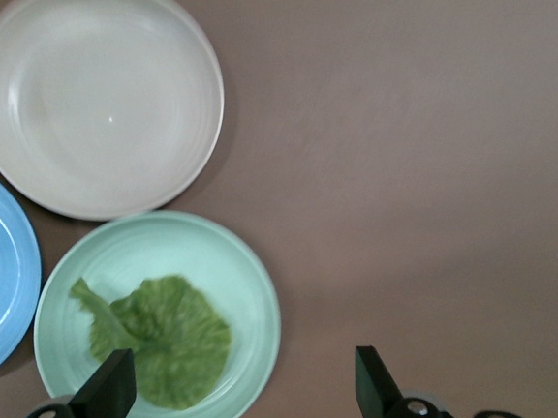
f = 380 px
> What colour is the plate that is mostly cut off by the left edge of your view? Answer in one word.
Blue
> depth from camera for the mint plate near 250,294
Somewhere near 32.0 centimeters.
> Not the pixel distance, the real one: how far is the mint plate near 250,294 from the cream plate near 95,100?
It comes to 21.5 centimeters.
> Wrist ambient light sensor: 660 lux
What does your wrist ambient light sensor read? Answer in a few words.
660 lux
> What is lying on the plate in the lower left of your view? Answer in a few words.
A lettuce leaf
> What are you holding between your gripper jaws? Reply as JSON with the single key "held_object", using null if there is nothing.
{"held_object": null}
